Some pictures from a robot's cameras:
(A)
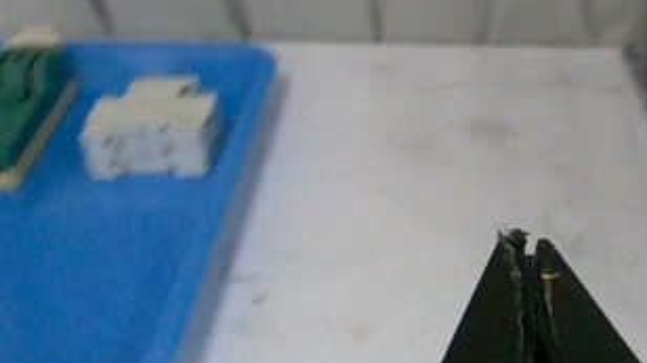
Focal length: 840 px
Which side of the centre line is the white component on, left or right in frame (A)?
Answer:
Left.
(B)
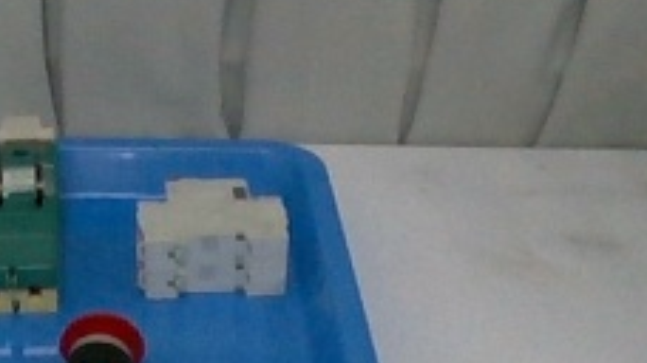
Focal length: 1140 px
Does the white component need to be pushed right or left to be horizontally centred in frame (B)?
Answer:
Right.
